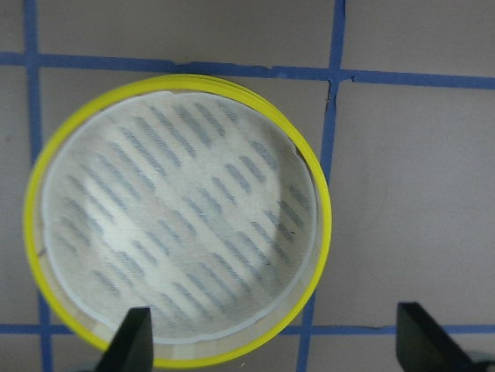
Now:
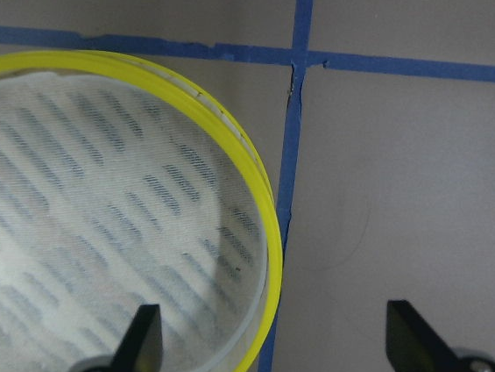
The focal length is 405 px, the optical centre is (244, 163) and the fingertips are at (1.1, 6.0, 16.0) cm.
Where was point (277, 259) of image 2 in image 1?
[328, 222]
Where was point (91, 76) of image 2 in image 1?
[194, 93]
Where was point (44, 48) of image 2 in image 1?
[150, 73]
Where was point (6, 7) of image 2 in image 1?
[121, 44]
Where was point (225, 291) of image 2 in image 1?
[283, 250]
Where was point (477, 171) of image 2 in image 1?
[467, 155]
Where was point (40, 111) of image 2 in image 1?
[153, 119]
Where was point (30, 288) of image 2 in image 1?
[137, 252]
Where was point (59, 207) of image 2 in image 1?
[162, 189]
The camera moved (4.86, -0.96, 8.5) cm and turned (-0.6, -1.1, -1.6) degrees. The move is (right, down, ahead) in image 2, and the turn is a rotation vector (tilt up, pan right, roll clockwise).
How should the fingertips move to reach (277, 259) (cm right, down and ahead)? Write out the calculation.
Same point in image 1: (328, 222)
Lens distortion: small
Corrected for the turn = (328, 222) rotated by (0.6, 1.1, 1.6) degrees = (334, 220)
Parallax in x = 334 − 277 = 57 px
Pixels from centre = 334 − 244 = 90 px
Depth = (focal length × move right − pixels from centre × move ahead) / parallax = (405 × 4.86 − 90 × 8.5) / 57 = (1968.3 − 765) / 57 = 1203.3 / 57 = 21.1 cm
Right of the camera = (x − centre x) × depth / focal length = (277 − 244) × 21.1 / 405 = 1.7 cm
Down from the camera = (y − centre y) × depth / focal length = (259 − 163) × 21.1 / 405 = 5.0 cm
From the fingertips = (right, down, depth) − fingertips = (1.7, 5.0, 21.1) − (1.1, 6.0, 16.0) = (0.6, -1.0, 5.1) cm
Between the fingers? no
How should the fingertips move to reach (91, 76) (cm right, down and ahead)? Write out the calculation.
Same point in image 1: (194, 93)
Lens distortion: small
Corrected for the turn = (194, 93) rotated by (0.6, 1.1, 1.6) degrees = (204, 88)
Parallax in x = 204 − 91 = 113 px
Pixels from centre = 204 − 244 = -40 px
Depth = (focal length × move right − pixels from centre × move ahead) / parallax = (405 × 4.86 − (-40) × 8.5) / 113 = (1968.3 − (-340)) / 113 = 2308.3 / 113 = 20.4 cm
Right of the camera = (x − centre x) × depth / focal length = (91 − 244) × 20.4 / 405 = -7.7 cm
Down from the camera = (y − centre y) × depth / focal length = (76 − 163) × 20.4 / 405 = -4.4 cm
From the fingertips = (right, down, depth) − fingertips = (-7.7, -4.4, 20.4) − (1.1, 6.0, 16.0) = (-8.8, -10.4, 4.4) cm
Between the fingers? no
